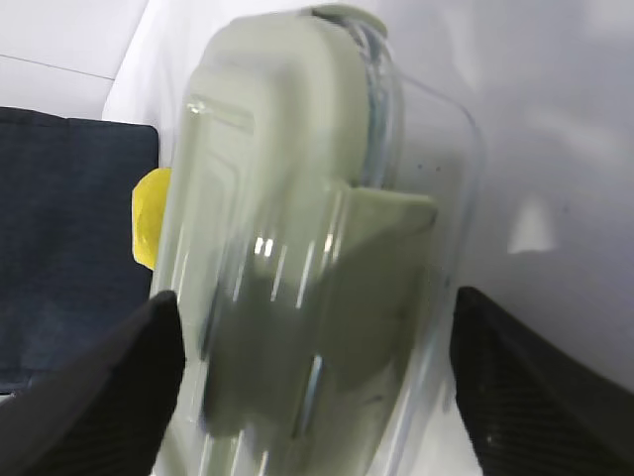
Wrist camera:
How far left or right of the fingertips is the lunch box seen at x=298, y=249? Measure in mm. 3 mm left
Identify whether the end effector should move up or down in the wrist image to point at the lunch box seen at x=298, y=249. up
